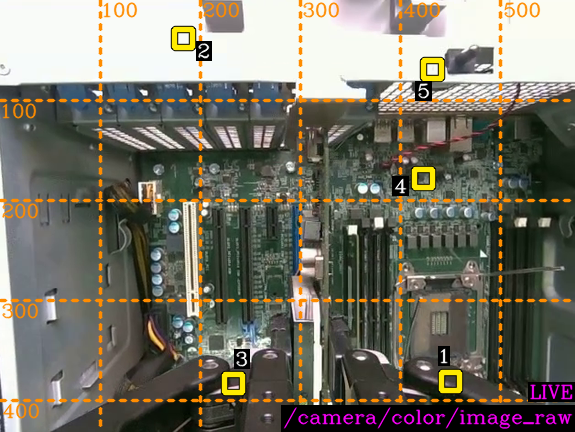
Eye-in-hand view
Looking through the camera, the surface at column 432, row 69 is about 13.5 centimeters away.
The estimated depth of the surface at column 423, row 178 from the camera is 28.8 centimeters.
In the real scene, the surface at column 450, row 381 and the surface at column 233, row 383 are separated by 5.6 centimeters, point to point.
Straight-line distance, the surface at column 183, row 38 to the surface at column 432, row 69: 9.1 centimeters.
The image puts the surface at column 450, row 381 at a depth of 9.1 centimeters.
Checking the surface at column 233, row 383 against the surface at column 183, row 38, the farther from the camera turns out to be the surface at column 183, row 38.
